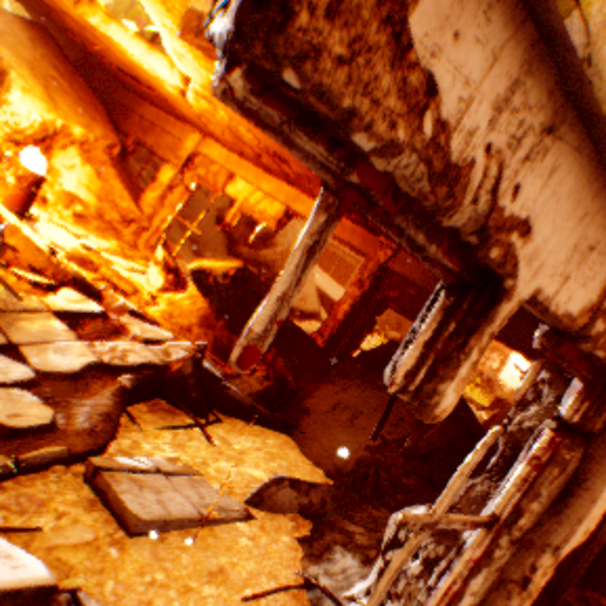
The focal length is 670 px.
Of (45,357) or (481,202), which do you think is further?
(45,357)

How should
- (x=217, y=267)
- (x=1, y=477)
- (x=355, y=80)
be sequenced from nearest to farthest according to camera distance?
(x=355, y=80) → (x=1, y=477) → (x=217, y=267)

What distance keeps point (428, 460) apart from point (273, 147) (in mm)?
5477

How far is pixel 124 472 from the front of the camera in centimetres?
453

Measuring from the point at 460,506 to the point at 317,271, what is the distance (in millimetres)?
21106

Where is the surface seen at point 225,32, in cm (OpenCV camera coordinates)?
(-10, -36, 104)

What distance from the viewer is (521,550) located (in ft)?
9.68

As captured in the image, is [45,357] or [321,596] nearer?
[321,596]

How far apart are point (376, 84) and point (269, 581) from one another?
3868 mm

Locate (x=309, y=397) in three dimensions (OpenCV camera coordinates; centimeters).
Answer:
(9, 108, 741)

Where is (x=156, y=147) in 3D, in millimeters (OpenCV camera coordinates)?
(-2707, -2781, 14150)

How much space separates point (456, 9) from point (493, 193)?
1.37 ft

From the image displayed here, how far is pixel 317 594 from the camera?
4.33 m

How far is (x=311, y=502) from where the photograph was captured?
526 cm

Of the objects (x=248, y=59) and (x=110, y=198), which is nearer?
(x=248, y=59)

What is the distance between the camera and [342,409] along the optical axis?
7.18 metres

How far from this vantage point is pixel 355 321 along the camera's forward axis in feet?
33.1

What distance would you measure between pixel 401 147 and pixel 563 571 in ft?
14.1

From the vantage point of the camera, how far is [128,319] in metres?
6.76

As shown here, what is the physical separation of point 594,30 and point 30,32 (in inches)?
563

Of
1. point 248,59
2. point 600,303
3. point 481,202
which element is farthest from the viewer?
point 600,303

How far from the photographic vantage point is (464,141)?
4.37 feet

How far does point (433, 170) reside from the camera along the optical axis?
131cm
